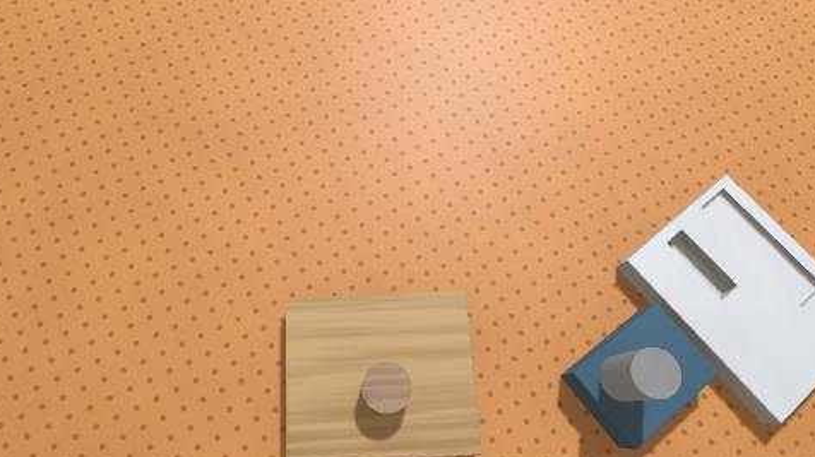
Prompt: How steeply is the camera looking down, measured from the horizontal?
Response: Approximately 69 deg

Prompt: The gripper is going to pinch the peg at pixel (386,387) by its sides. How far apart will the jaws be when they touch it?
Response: Approximately 3 centimeters

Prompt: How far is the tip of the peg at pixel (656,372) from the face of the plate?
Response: Approximately 4 centimeters

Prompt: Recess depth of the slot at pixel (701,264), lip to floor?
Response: Approximately 1 centimeter

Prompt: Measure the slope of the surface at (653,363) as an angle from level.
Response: Approximately 0 deg

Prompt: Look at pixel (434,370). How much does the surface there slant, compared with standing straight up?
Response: Approximately 90 deg

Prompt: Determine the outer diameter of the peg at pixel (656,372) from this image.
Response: Approximately 3 centimeters

